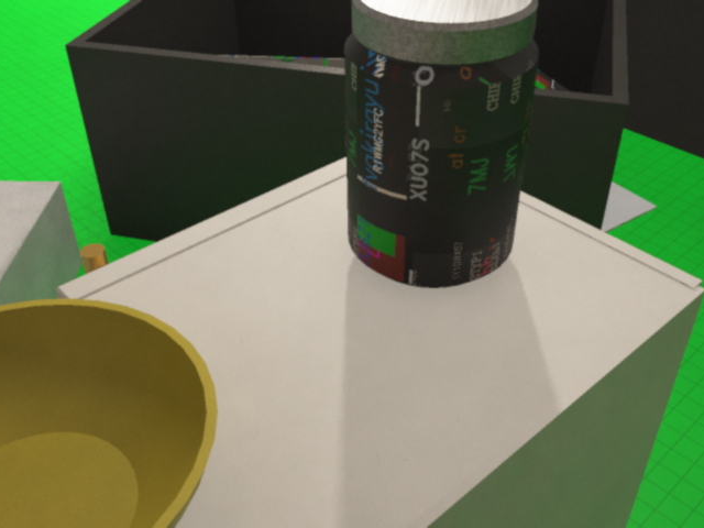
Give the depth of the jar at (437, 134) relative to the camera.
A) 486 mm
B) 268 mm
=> B
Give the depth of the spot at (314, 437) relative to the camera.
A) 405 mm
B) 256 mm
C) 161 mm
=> B
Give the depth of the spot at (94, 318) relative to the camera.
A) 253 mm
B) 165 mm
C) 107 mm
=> A
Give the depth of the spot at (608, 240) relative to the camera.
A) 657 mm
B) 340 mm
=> B
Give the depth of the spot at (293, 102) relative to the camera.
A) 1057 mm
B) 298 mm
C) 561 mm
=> C
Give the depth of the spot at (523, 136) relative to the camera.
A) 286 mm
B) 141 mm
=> A
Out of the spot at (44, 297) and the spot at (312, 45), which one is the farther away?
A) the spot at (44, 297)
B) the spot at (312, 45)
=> B
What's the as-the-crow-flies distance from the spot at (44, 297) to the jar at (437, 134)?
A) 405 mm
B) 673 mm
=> A
